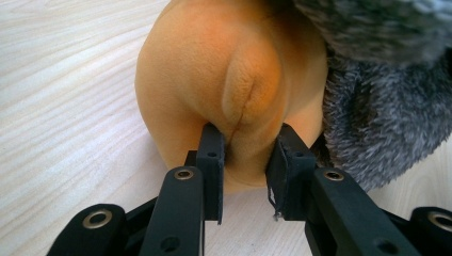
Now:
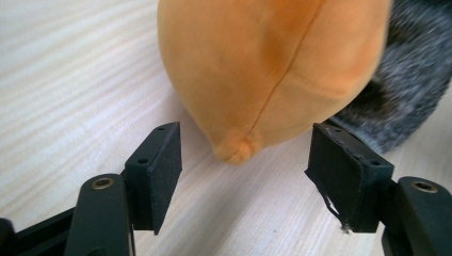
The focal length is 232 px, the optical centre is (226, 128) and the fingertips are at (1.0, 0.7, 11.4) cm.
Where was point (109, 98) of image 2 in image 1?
[108, 122]
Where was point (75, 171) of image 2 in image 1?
[76, 188]
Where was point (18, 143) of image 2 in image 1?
[27, 162]
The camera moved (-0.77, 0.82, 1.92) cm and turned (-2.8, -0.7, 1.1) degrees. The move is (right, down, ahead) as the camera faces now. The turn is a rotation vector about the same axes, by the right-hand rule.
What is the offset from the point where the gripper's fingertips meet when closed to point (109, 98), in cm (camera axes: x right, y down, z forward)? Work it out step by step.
In image 1: (108, 122)
Lens distortion: small
Corrected for the turn = (108, 122) rotated by (2.8, 0.7, -1.1) degrees = (111, 113)
Disparity in y = 113 - 98 = 15 px
Pixels from centre = 113 - 128 = -15 px
Depth = (focal length * move down - pixels from centre * move ahead) / disparity = (232 * 0.82 - (-15) * 1.92) / 15 = (190.24 - (-28.8)) / 15 = 219.04 / 15 = 14.6 cm
Right of the camera = (x - centre x) * depth / focal length = (109 - 226) * 14.6 / 232 = -7.4 cm
Down from the camera = (y - centre y) * depth / focal length = (98 - 128) * 14.6 / 232 = -1.9 cm
From the fingertips = (right, down, depth) - fingertips = (-7.4, -1.9, 14.6) - (1.0, 0.7, 11.4) = (-8.4, -2.6, 3.2) cm
Is that point where the fingertips would close? no
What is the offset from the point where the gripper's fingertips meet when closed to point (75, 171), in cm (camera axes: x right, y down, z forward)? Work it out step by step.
In image 1: (76, 188)
Lens distortion: small
Corrected for the turn = (76, 188) rotated by (2.8, 0.7, -1.1) degrees = (83, 178)
Disparity in x = 83 - 75 = 8 px, too small to triangulate
Depth by eye ~ 12.2 cm
Right of the camera = (x - centre x) * depth / focal length = (75 - 226) * 12.2 / 232 = -7.9 cm
Down from the camera = (y - centre y) * depth / focal length = (171 - 128) * 12.2 / 232 = 2.3 cm
From the fingertips = (right, down, depth) - fingertips = (-7.9, 2.3, 12.2) - (1.0, 0.7, 11.4) = (-8.9, 1.6, 0.8) cm
Is that point where the fingertips would close? no
